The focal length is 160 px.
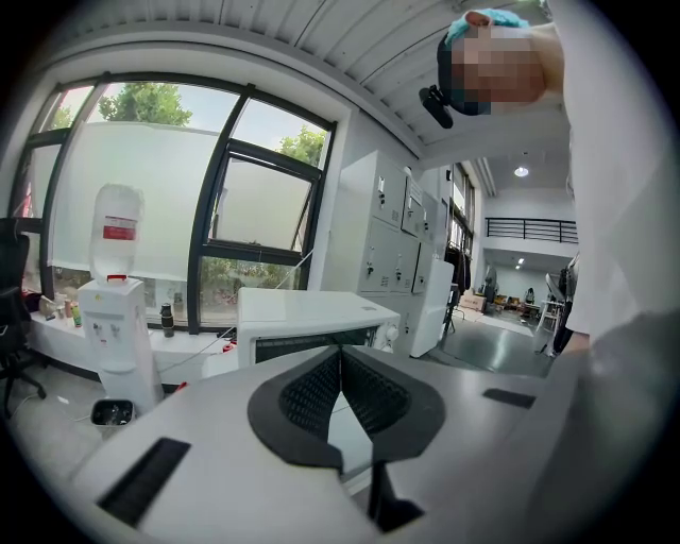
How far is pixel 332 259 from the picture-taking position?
116.9cm

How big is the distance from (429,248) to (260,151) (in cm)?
170.8

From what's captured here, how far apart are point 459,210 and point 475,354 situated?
3.919 metres

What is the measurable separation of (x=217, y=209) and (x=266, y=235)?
0.491 m

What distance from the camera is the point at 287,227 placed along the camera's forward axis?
1.517 m

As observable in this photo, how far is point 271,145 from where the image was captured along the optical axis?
46.82 inches

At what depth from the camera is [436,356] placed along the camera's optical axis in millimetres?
1489

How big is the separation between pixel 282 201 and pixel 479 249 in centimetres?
643.7

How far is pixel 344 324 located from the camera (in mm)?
350

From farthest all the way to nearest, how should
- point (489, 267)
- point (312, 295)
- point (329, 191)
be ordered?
point (489, 267) > point (329, 191) > point (312, 295)

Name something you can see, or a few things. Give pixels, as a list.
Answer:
- water dispenser (112, 309)

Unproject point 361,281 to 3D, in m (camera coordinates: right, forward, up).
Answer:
(0.131, 0.923, -0.071)

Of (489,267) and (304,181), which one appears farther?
(489,267)

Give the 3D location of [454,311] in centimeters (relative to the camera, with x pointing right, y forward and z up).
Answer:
(285.9, 342.7, -107.1)

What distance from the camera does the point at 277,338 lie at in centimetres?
27.1

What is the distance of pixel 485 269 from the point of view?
476.7 cm

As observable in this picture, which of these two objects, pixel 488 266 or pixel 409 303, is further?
pixel 488 266

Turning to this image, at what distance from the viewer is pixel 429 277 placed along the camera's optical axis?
1418mm
